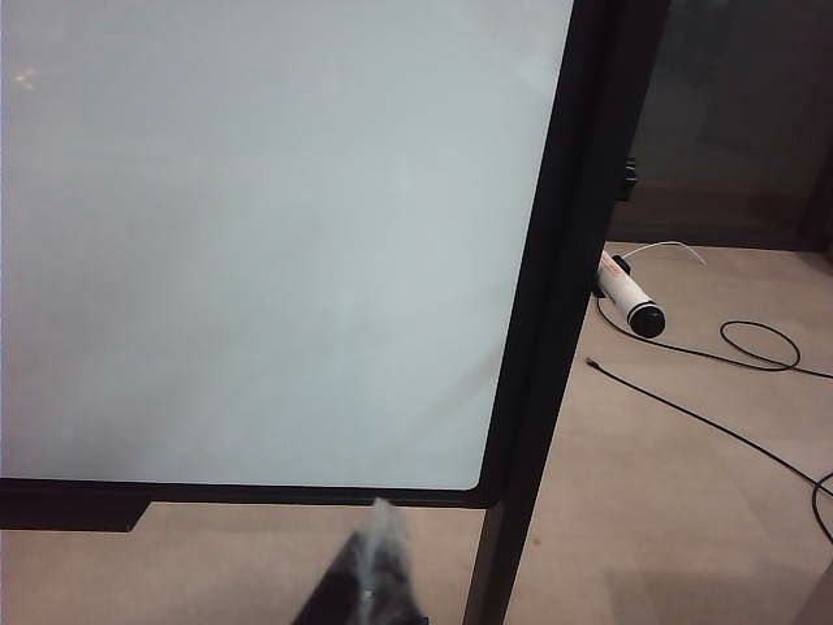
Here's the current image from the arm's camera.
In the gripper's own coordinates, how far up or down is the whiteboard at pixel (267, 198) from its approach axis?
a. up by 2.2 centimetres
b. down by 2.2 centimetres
b
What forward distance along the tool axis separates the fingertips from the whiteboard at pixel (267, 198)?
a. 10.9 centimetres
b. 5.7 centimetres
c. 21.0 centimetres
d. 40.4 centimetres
c
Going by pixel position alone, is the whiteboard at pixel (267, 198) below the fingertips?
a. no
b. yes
a
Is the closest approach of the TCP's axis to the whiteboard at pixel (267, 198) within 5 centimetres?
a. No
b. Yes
a
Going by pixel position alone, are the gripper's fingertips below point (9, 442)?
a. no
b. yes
b
